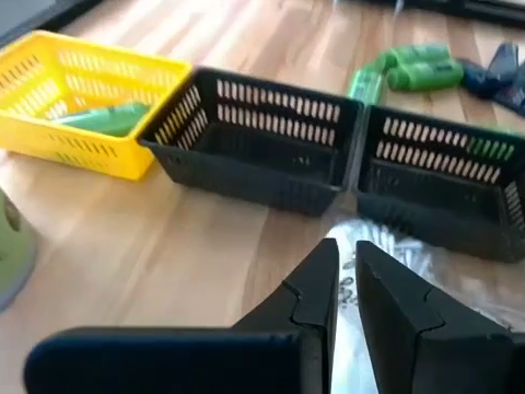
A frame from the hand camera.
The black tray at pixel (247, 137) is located 0.246 meters from the end effector's fingertips.
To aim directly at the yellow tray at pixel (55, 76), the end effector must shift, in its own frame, up.
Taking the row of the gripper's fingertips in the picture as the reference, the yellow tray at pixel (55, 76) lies above it.
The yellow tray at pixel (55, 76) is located 0.361 meters from the end effector's fingertips.
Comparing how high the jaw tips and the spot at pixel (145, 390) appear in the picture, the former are higher.
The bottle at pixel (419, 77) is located 0.345 meters from the end effector's fingertips.
